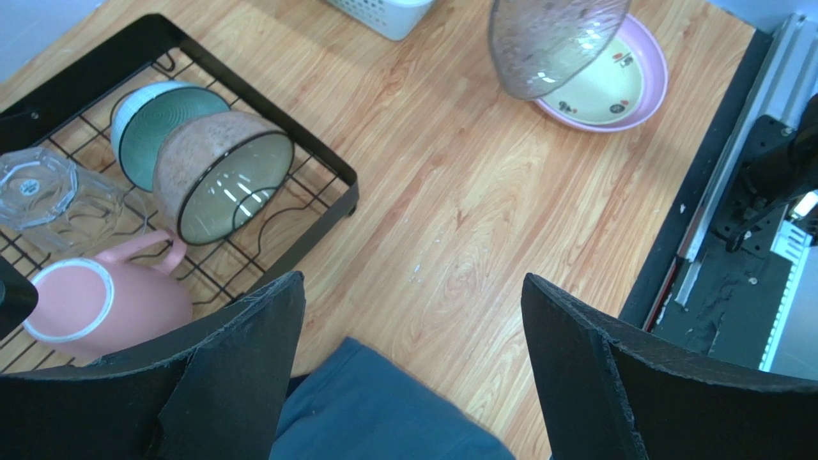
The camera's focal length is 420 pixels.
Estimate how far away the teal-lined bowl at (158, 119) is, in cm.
35.4
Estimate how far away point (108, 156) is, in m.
0.427
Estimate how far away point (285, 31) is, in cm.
50.9
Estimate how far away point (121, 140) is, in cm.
33.7
